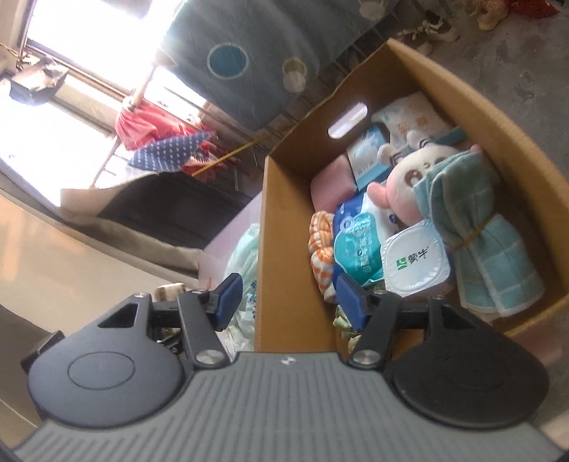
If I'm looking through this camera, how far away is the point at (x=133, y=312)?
Estimated at 78 millimeters.
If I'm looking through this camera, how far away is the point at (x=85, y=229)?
Estimated at 660 millimeters.
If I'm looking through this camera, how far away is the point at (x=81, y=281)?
Estimated at 564 millimeters.
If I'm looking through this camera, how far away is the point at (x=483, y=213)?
Estimated at 178 millimeters.
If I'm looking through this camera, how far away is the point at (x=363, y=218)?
Estimated at 309 millimeters.
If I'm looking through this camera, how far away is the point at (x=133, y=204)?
Estimated at 829 millimeters.
